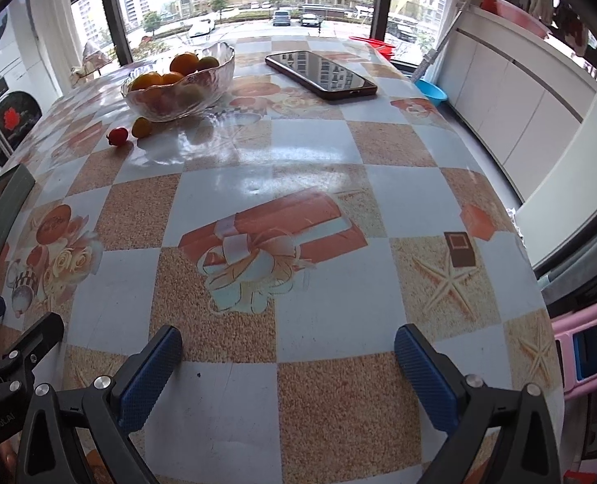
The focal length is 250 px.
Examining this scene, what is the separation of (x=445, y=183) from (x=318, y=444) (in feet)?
0.62

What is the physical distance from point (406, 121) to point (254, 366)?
24.5cm

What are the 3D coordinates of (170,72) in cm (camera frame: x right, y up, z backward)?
(-13.2, 18.3, -19.9)

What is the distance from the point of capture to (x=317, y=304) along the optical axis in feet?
0.39

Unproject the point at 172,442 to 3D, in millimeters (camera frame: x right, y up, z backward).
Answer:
(-58, -92, -78)

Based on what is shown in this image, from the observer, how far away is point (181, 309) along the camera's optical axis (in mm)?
115

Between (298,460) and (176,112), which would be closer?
(298,460)

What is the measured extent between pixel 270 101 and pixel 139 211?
0.16m

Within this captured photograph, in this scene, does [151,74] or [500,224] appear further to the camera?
[151,74]

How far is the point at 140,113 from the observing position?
18.7 cm

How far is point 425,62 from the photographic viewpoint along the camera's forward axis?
1141mm

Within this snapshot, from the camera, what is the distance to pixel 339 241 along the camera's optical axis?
13.9 cm

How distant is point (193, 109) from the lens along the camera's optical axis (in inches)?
7.89

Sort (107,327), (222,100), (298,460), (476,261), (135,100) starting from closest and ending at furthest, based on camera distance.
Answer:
1. (298,460)
2. (107,327)
3. (476,261)
4. (135,100)
5. (222,100)

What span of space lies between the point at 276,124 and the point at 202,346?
0.586 ft

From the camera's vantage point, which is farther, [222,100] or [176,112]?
[222,100]

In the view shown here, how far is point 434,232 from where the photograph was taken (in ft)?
0.47

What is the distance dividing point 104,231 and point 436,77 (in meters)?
2.01

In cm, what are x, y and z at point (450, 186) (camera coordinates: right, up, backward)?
(11.8, 4.5, -16.8)

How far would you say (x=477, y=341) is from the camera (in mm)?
106

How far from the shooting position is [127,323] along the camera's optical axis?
10.8 centimetres

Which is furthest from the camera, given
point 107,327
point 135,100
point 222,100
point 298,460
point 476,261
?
point 222,100

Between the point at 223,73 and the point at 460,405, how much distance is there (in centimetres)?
27.6
